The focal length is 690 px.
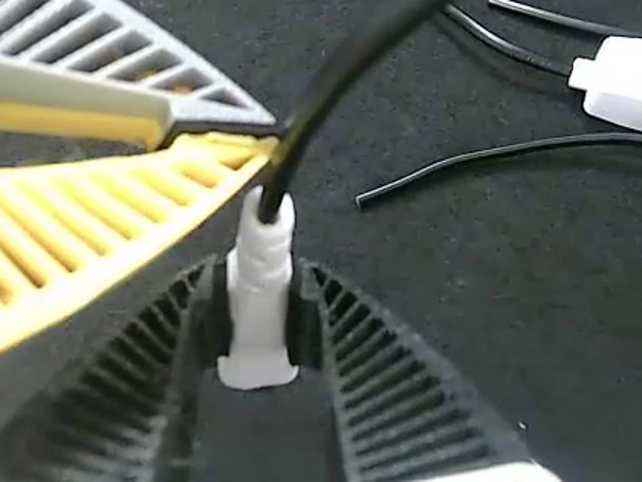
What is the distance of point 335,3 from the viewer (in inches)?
11.71

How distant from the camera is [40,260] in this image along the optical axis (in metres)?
0.072

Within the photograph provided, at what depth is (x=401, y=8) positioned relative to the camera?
0.071 metres

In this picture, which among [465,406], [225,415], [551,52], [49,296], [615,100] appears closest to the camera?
[49,296]

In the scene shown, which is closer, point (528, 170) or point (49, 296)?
point (49, 296)

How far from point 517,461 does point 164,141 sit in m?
0.059

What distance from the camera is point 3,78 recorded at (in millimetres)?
80

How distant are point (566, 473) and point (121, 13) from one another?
0.177 metres

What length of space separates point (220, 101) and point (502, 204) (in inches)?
6.77

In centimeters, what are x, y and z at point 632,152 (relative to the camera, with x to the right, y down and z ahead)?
(11.2, -3.2, 25.2)

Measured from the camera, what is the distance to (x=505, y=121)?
0.861 ft

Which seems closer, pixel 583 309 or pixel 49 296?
pixel 49 296

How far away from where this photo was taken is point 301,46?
11.28 inches

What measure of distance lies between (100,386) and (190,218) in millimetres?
29

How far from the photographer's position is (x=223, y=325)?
0.402 ft

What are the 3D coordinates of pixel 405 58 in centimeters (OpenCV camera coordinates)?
(3.5, -7.4, 28.0)

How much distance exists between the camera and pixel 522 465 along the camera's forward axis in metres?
0.081

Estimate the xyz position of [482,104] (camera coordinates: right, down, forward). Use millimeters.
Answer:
(62, -53, 267)

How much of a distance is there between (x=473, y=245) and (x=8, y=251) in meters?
0.187

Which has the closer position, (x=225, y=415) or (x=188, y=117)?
(x=188, y=117)

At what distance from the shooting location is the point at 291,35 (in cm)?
29.0

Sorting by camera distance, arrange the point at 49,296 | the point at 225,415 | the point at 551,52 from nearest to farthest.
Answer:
the point at 49,296 < the point at 225,415 < the point at 551,52

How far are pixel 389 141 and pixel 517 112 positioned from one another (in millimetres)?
51
